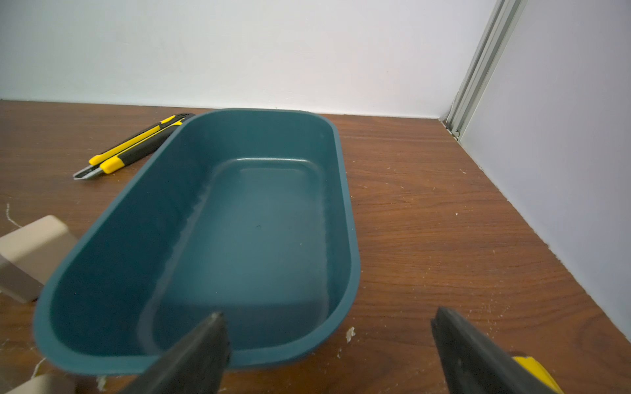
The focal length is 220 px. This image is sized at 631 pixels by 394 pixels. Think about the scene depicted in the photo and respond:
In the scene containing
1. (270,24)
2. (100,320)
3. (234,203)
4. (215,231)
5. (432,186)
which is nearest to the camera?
(100,320)

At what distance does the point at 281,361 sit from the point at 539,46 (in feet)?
1.465

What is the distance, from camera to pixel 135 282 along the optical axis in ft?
0.535

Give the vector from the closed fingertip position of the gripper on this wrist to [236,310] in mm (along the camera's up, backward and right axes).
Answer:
(-32, -79, -70)

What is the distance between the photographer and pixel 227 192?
26.7cm

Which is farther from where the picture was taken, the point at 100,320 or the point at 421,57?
the point at 421,57

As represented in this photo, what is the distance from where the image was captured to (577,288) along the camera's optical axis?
214mm

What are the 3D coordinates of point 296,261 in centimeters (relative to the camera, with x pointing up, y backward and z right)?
(-5.5, -20.7, -2.6)

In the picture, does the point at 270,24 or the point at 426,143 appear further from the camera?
the point at 426,143

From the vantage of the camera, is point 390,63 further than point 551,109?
Yes

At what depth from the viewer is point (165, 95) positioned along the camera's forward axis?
42.2 cm

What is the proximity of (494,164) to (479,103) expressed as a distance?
4.49 inches

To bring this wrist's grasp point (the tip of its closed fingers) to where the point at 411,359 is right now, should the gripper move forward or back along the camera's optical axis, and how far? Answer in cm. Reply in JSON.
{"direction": "forward", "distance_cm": 6.4}

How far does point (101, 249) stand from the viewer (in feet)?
0.457

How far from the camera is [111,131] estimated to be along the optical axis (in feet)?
1.176

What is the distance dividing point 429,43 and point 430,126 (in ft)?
0.473

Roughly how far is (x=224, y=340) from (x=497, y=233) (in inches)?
11.59

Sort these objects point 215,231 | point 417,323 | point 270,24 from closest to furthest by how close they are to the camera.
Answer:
point 417,323 < point 215,231 < point 270,24

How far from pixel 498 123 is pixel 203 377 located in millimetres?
456

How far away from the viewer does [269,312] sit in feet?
0.572

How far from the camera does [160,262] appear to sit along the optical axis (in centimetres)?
18.8

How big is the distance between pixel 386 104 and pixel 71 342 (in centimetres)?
49.7

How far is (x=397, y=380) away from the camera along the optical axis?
150mm

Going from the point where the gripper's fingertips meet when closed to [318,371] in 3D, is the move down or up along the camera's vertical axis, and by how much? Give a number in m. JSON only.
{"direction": "down", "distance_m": 0.060}

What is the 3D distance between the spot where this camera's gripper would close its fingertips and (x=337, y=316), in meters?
0.016

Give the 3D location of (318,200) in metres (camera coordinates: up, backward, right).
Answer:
(-0.002, -0.261, -0.007)

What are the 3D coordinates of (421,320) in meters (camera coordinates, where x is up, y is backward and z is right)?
(-0.093, -0.179, 0.078)
